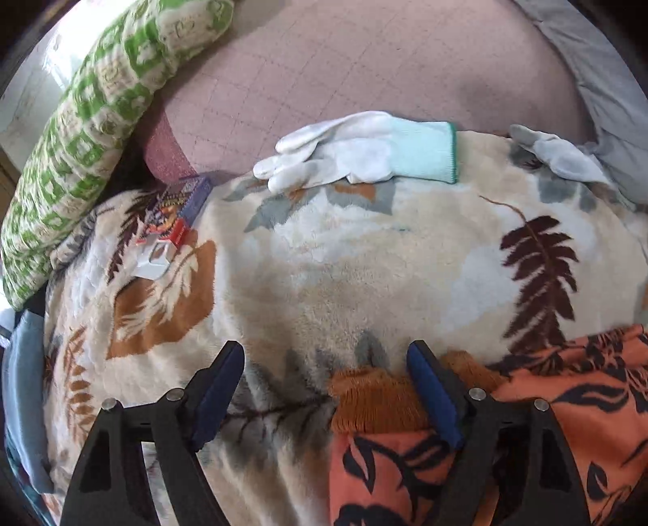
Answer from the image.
Locate the mint cuff and estimate the distance from the camera (centimetres). Write "not visible" for anything that's not in the picture.
Answer:
(424,151), 16.3cm
In this picture, how far from the camera is the cream leaf-patterned blanket at pixel (324,263)? Write "not visible" for anything that's not in the picture.
Answer:
15.6cm
The small printed box — depth? Write "not visible" for anything that's not in the picture.
Answer:
20.5cm
